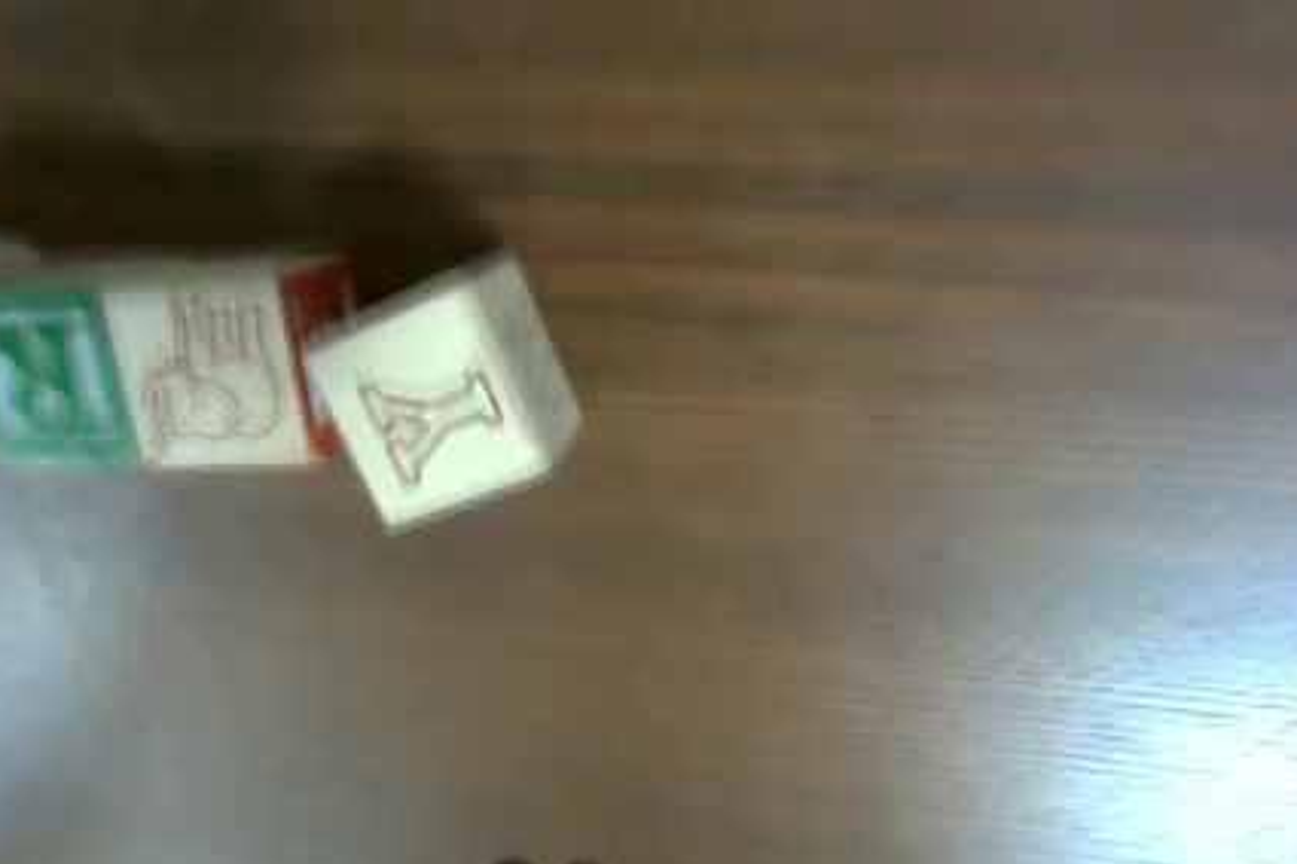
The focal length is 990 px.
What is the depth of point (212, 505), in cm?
19.6
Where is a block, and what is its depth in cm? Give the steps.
Pixel: (440, 380)
Endpoints: (346, 445), (553, 348)
Apparent size = √((553 − 346)² + (445 − 348)²) = 229 px
Physical size ≈ 3.6 cm
Depth = focal length × physical size ÷ apparent size = 990 × 3.6 ÷ 229 = 15.6 cm
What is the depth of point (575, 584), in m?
0.183
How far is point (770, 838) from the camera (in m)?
0.196
